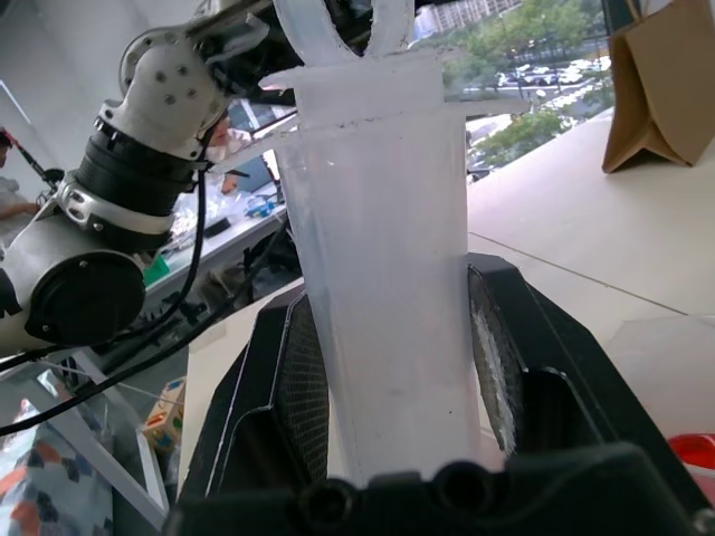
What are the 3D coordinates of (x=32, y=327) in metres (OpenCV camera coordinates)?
(-0.180, 0.034, 0.246)

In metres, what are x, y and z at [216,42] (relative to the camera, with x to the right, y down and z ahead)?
(-0.071, -0.118, 0.228)

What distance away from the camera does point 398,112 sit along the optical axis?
75 millimetres

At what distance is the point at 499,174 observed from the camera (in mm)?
699

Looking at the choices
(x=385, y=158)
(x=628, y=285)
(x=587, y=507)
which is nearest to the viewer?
(x=587, y=507)

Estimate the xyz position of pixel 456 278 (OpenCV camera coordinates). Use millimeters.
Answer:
(20, 2, 86)

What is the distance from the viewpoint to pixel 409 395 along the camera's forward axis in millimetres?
91

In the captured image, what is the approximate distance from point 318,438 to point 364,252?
3.3cm

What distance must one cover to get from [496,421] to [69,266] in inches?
9.71

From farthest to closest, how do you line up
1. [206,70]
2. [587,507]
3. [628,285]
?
[628,285] → [206,70] → [587,507]

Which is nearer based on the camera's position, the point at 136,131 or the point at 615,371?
the point at 615,371

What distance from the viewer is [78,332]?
0.844ft

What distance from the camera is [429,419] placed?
9.3cm

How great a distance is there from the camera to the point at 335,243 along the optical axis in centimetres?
8.1

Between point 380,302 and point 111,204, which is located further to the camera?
point 111,204

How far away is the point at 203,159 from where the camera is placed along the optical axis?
0.900 ft

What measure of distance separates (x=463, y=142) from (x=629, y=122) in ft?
1.68

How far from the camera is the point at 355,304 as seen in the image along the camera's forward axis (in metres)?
0.09

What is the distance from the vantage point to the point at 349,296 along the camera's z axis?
0.276ft

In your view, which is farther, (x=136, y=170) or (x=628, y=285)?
(x=628, y=285)

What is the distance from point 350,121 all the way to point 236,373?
1.78 inches

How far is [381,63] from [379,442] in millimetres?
76
